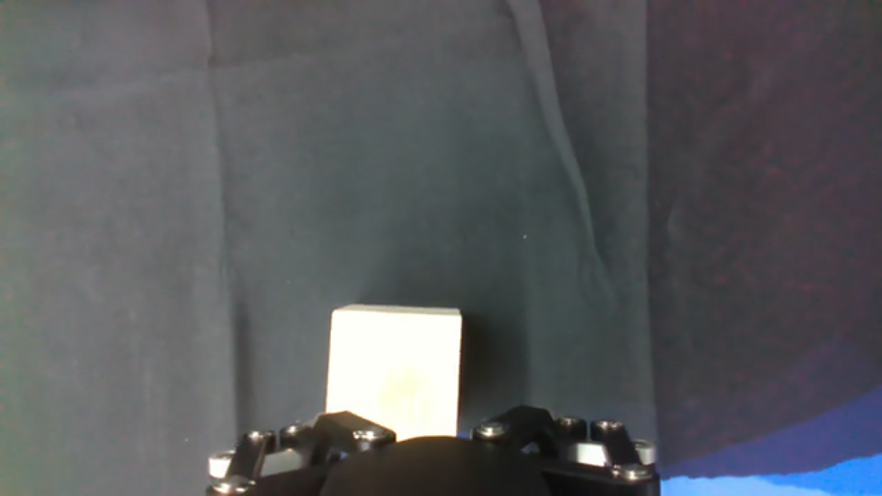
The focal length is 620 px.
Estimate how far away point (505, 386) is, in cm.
33.6
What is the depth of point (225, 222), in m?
0.342
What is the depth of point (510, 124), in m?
0.344
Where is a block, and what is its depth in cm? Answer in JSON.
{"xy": [396, 343], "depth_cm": 28.0}
